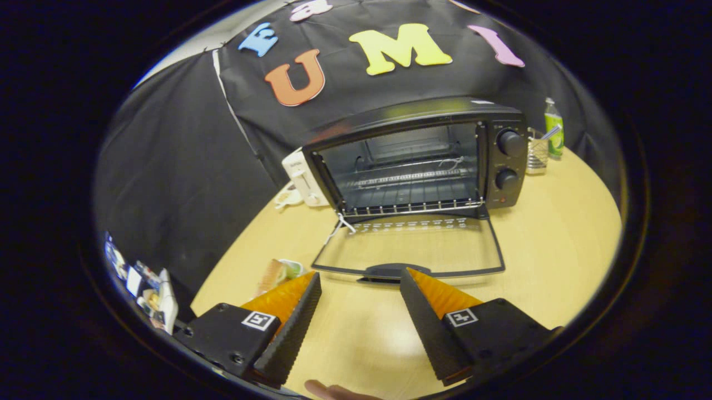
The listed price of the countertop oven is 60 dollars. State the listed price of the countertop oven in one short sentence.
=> The listed price is 60 dollars.
is the surface at (511, 204) more distant from the lens than the surface at (241, 93)
Return a boolean.
=> false
Depth reading at the surface at (449, 269)?
=> 8.6in
From the camera's point of view, is the surface at (420, 203) or the white toaster at pixel (300, 178) farther away?
=> the white toaster at pixel (300, 178)
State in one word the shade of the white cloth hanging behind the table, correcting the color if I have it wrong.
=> Black
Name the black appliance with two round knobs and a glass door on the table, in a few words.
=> A toaster oven.
From the camera, how far is the surface at (449, 233)?
=> 10.7in
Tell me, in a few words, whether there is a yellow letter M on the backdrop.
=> Yes, there is.
